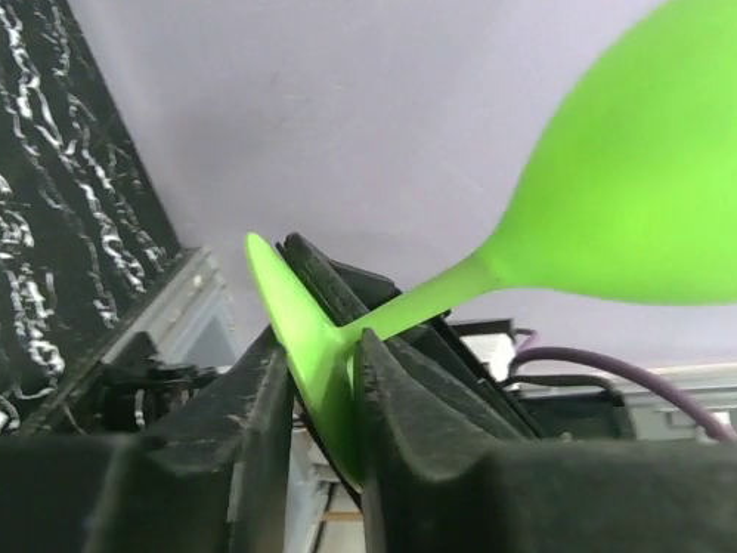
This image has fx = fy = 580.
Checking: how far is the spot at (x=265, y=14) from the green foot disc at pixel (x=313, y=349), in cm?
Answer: 59.4 cm
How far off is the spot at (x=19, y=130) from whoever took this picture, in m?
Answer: 0.539 m
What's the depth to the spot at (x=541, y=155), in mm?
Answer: 140 mm
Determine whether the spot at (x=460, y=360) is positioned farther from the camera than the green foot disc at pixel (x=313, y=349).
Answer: Yep
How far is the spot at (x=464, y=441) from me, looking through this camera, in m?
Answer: 0.077 m
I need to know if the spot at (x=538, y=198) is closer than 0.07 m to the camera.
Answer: Nope
